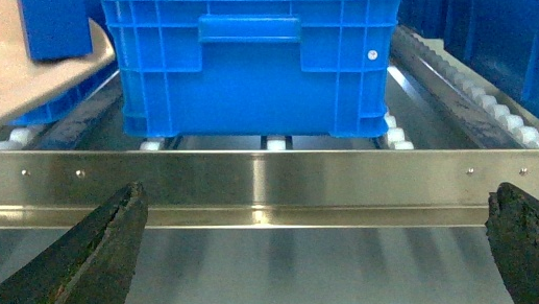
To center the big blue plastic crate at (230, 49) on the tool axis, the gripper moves 6 cm left and 11 cm down.
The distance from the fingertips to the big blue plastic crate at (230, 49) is 36 cm.
